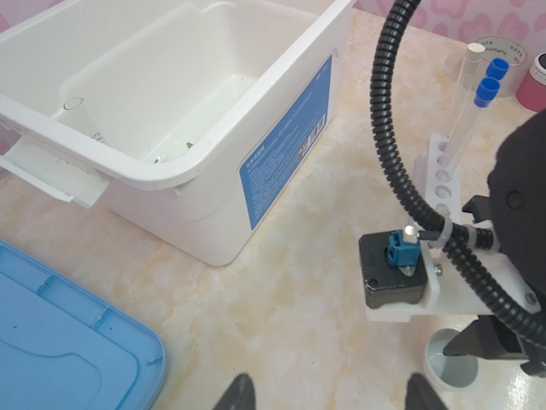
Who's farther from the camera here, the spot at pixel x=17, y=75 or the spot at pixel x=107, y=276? The spot at pixel x=107, y=276.
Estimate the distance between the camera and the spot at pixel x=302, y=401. 0.284 metres.
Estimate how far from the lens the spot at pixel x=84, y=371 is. 0.321 metres.
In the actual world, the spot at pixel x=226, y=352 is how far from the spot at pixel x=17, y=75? 0.294 metres.
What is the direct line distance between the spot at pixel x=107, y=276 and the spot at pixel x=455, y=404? 0.356 metres.
